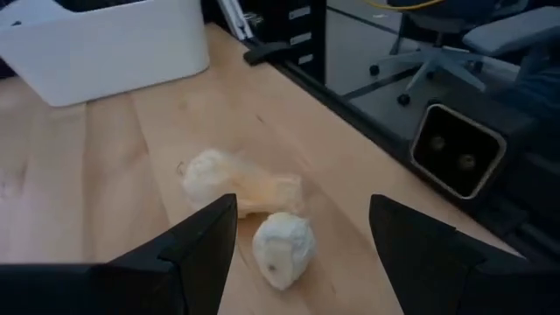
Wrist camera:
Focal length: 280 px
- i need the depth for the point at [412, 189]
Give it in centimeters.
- 17.5 cm, roughly.
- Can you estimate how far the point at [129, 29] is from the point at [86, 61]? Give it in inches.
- ~2.1 in
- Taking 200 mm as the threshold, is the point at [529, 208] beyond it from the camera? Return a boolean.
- False
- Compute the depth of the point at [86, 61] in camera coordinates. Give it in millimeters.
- Depth: 272 mm.
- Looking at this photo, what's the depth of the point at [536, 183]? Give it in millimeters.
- 136 mm.
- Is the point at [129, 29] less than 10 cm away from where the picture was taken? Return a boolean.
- False
